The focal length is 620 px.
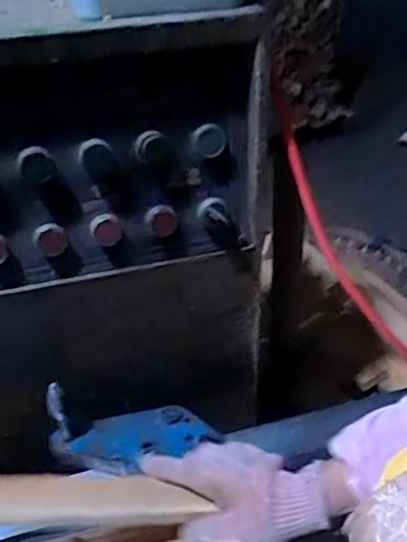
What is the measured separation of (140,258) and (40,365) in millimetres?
170

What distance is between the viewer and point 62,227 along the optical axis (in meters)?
0.604

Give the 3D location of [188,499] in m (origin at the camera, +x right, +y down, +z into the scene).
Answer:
(-0.015, 0.215, 0.563)

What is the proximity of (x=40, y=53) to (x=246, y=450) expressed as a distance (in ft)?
1.330

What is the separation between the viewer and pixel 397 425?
1.804 ft

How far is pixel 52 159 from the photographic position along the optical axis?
0.572m

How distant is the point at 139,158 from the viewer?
1.977ft

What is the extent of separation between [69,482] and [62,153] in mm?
296

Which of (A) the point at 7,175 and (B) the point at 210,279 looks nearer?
(A) the point at 7,175

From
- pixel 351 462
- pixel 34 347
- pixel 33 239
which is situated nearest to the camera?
pixel 351 462

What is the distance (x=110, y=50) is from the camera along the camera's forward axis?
0.540 m

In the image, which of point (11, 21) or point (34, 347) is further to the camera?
point (34, 347)

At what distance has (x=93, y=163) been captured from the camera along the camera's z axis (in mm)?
589

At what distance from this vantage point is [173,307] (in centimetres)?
69.2

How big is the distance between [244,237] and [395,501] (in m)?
0.415

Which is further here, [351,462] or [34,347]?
[34,347]

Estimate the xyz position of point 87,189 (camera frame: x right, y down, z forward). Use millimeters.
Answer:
(-110, -76, 602)

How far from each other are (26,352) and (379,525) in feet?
1.531

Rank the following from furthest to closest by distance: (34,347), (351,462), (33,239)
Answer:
(34,347) > (33,239) > (351,462)

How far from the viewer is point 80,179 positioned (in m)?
0.595

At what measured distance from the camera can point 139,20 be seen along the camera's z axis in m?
0.553

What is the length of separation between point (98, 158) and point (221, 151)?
12.1cm

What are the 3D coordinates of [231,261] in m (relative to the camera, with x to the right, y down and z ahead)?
(0.030, -0.009, 0.680)
